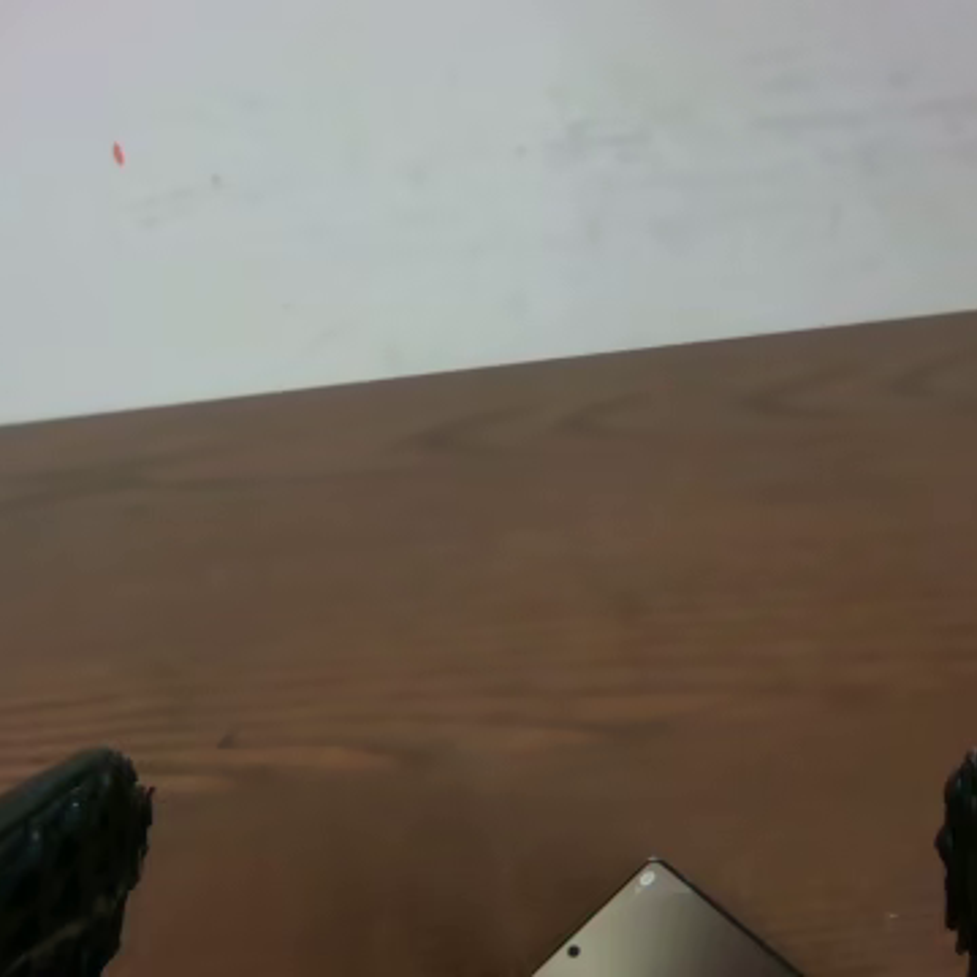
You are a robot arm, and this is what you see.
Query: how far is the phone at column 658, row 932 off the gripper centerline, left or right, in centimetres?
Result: right 3.0 centimetres
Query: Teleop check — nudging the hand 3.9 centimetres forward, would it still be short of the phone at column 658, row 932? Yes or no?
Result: yes
